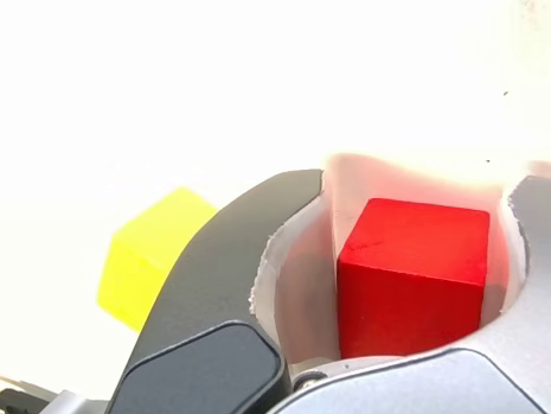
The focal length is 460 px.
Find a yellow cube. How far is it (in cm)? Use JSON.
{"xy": [146, 249], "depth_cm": 15.5}
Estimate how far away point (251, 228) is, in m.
0.094
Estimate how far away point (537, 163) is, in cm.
13.6
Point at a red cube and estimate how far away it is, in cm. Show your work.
Pixel: (411, 261)
Edges: (338, 277), (483, 285)
Span in pixels = √((483 - 338)² + (285 - 277)²) = 145 px
Actual span ≈ 3.7 cm
Distance from the camera = focal length · actual span / span in pixels = 460 · 3.7 / 145 = 11.7 cm
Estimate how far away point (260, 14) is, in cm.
14.3
